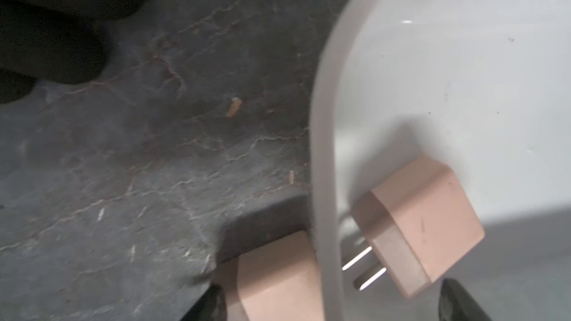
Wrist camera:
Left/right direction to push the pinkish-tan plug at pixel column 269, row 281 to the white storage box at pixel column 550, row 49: right.
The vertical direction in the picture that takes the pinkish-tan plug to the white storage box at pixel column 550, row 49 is up.
